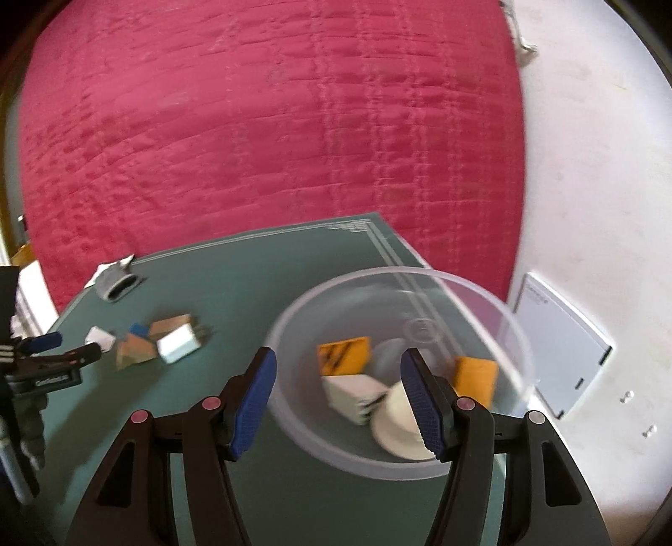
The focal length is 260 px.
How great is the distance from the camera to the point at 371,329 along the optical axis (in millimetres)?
258

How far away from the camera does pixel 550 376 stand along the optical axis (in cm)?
56.9

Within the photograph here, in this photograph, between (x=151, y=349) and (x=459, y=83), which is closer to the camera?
(x=151, y=349)

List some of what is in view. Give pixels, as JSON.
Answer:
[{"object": "wall panel", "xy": [559, 340]}, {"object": "clear plastic bowl", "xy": [505, 313]}]

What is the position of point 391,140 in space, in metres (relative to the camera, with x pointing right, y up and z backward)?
(0.126, 0.304, -0.532)

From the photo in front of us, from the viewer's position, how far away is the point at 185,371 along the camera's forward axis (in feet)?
0.734

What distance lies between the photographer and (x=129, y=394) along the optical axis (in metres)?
0.190

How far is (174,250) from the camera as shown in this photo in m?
0.544

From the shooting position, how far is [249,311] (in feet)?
1.020

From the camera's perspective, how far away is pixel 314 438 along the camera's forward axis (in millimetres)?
131

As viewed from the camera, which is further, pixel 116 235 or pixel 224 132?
pixel 116 235

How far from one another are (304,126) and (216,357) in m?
0.483

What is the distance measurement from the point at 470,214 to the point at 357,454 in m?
0.662

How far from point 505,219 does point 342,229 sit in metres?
0.515

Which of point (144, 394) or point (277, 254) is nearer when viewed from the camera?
point (144, 394)

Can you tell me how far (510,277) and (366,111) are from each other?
0.704m

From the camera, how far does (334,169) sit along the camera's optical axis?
552 mm

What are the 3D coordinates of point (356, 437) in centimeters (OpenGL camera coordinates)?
(1.4, -11.7, -15.9)
